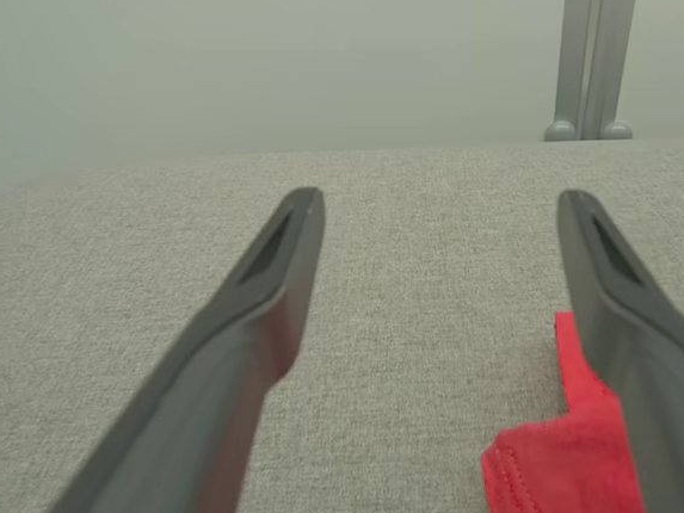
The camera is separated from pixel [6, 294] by 32.9 centimeters.
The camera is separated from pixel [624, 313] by 7.6 centimeters.
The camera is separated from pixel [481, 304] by 26.8 centimeters.
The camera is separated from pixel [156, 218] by 36.7 centimeters.
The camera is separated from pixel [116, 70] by 70.7 centimeters.
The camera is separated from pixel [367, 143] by 73.0 centimeters.
